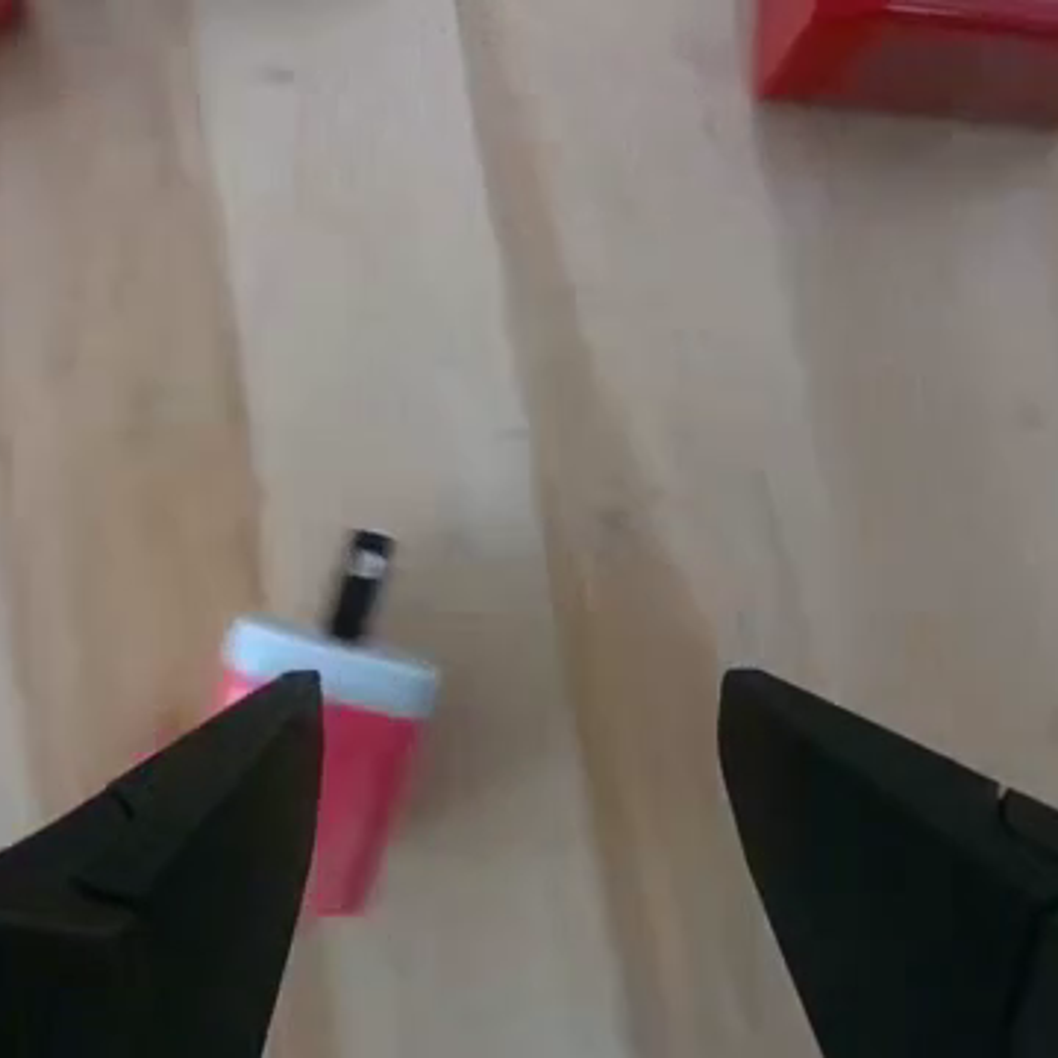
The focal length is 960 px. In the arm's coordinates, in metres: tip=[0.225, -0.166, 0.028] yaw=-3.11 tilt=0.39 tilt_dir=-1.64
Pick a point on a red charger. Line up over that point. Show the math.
Red charger: at (348, 759)
Where the gripper would land: (497, 669)
Offset right in the image ~ -0.021 m
Offset up in the image ~ -0.009 m
Image right, in the arm's axes = (cos(yaw), sin(yaw)) = (cos(-3.11), sin(-3.11)) = (-1.000, -0.032)
Image up, in the arm's axes = (-sin(yaw), cos(yaw)) = (0.032, -1.000)
Move = offset right * image right + offset up * image up = -0.021 * (-1.000, -0.032) + (-0.009) * (0.032, -1.000) = (0.021, 0.010) m
New position = tip + move = (0.225, -0.166) + (0.021, 0.010) = (0.246, -0.156) m
Distance to move = sqrt(0.021**2 + 0.010**2) = 0.023 m
Lined up before moving (within 0.02 m)? 0.023 >= 0.02, so no
